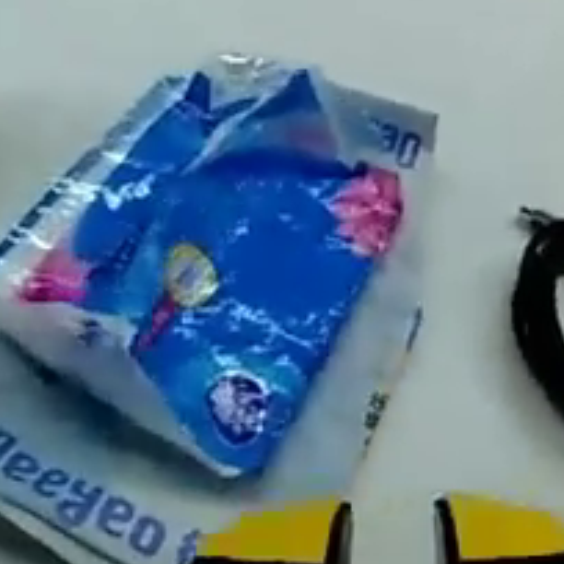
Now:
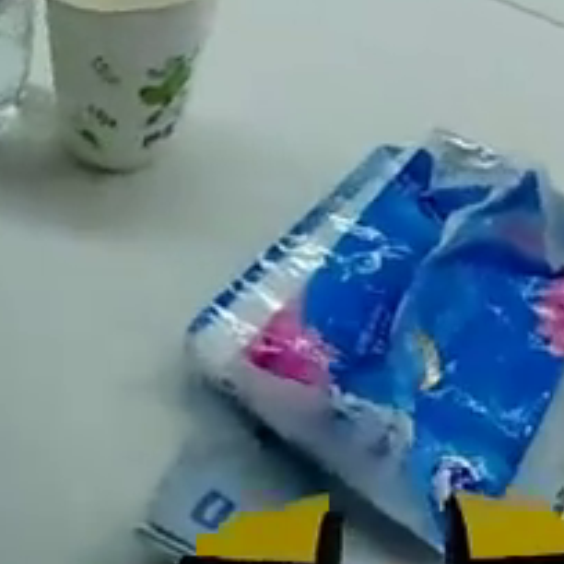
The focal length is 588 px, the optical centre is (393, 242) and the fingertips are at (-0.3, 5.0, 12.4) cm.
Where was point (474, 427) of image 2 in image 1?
[258, 338]
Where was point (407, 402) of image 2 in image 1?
[174, 319]
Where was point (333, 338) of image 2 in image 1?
[101, 268]
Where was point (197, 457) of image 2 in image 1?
out of view
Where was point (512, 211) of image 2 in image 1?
[288, 113]
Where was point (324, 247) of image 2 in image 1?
[96, 183]
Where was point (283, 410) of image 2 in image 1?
[52, 344]
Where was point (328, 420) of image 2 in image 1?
[86, 346]
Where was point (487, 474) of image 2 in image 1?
[278, 387]
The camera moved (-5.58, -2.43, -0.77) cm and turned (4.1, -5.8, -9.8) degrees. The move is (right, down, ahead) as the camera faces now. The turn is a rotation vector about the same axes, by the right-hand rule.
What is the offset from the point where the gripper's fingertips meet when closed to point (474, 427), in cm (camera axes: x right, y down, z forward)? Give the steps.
In image 1: (258, 338)
Lens distortion: small
Without the rotation = (258, 338) rotated by (-4.1, 5.8, 9.8) degrees = (300, 360)
Disparity in x = 300 - 474 = -174 px
Pixels from centre = 300 - 393 = -93 px
Depth = (focal length * move right - pixels from centre * move ahead) / disparity = (588 * (-5.58) - (-93) * (-0.77)) / (-174) = (-3281.04 - 71.61) / (-174) = -3352.65 / (-174) = 19.3 cm
Right of the camera ≈ 2.8 cm
Down from the camera ≈ 6.3 cm
Offset = (right, down, depth) - fingertips = (2.8, 6.3, 19.3) - (-0.3, 5.0, 12.4) = (3.1, 1.3, 6.9) cm
Would closing now pinch that exact spot? no
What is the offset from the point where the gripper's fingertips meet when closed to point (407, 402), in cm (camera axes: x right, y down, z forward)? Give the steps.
In image 1: (174, 319)
Lens distortion: too large to triangulate
Estimated depth ≈ 15.1 cm
Right of the camera = (x - centre x) * depth / focal length = (407 - 393) * 15.1 / 588 = 0.4 cm
Down from the camera = (y - centre y) * depth / focal length = (402 - 242) * 15.1 / 588 = 4.1 cm
Offset = (right, down, depth) - fingertips = (0.4, 4.1, 15.1) - (-0.3, 5.0, 12.4) = (0.7, -0.9, 2.7) cm
Would closing now pinch that exact spot? no
